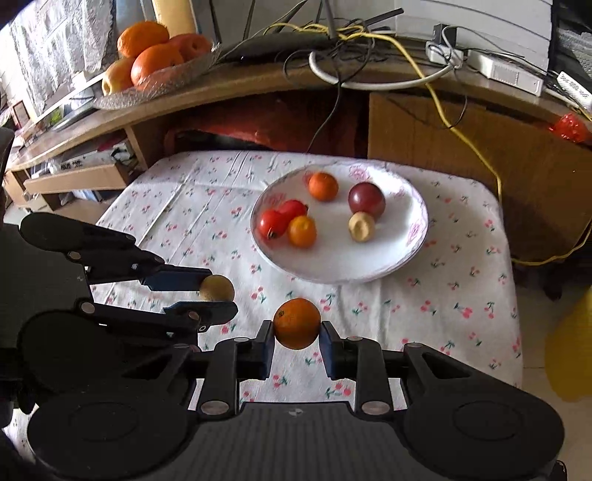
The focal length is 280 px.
Q1. Moving straight from the camera at a steady speed, which of the smooth red tomato at x=272, y=226 or the orange at x=296, y=319 would be reached later?
A1. the smooth red tomato

Q2. Suppose the gripper picks items starting from the bottom of the frame and working up. Which of the orange at x=296, y=319 or the smooth red tomato at x=272, y=226 does it pick second?
A2. the smooth red tomato

Q3. Trimming the image from the top edge downward, which of the smooth red tomato at x=272, y=226 or the orange at x=296, y=319 stays visible longer?
A3. the orange

